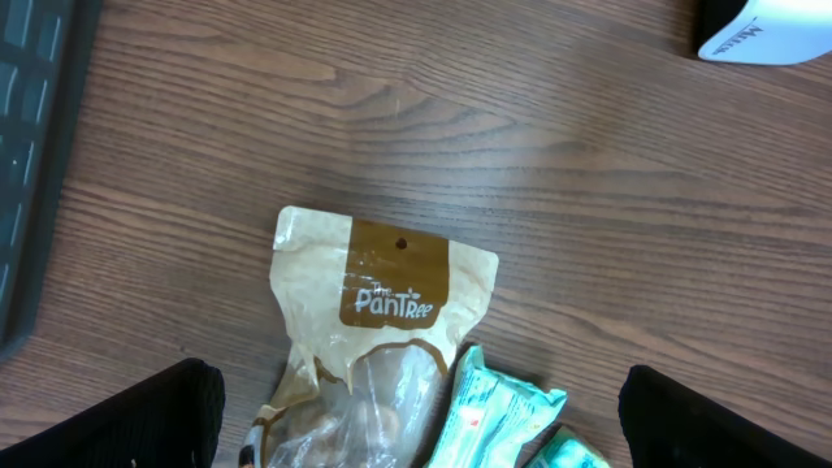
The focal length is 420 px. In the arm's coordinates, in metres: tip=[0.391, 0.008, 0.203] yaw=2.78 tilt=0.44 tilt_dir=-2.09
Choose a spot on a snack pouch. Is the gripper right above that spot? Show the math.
Snack pouch: at (382, 286)
Where the gripper would land: (396, 286)
Gap right in the image ≈ -0.009 m
Gap up in the image ≈ 0.000 m
Image right, in the arm's axes = (cos(yaw), sin(yaw)) = (cos(2.78), sin(2.78)) = (-0.935, 0.354)
Image up, in the arm's axes = (-sin(yaw), cos(yaw)) = (-0.354, -0.935)
Move = gap right × image right + gap up × image up = -0.009 × (-0.935, 0.354) + 0.000 × (-0.354, -0.935) = (0.008, -0.003) m
New position = tip + move = (0.391, 0.008) + (0.008, -0.003) = (0.399, 0.005) m
Distance to move = √(0.008² + (-0.003)²) = 0.009 m
Lined up (within 0.02 m)? 0.009 < 0.02, so yes
